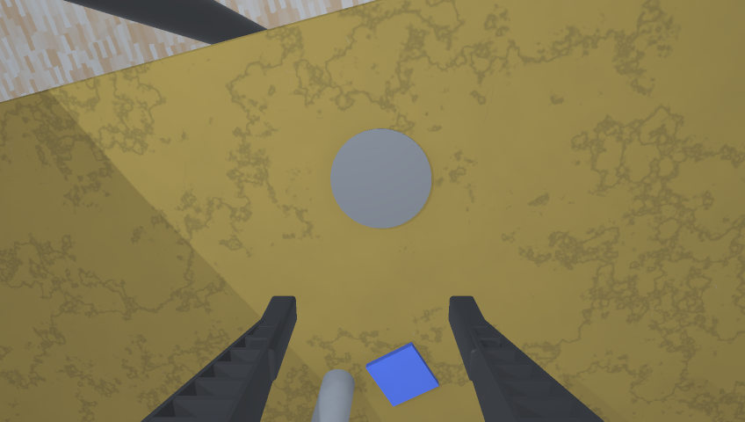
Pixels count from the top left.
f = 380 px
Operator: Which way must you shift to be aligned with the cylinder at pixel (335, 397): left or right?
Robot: left
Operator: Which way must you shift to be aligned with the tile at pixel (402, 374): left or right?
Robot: right
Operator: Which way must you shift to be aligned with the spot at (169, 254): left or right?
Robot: left
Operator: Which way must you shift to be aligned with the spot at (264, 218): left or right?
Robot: left
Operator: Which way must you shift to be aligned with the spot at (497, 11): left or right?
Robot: right
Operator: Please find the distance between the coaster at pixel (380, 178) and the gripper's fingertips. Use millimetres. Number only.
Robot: 230
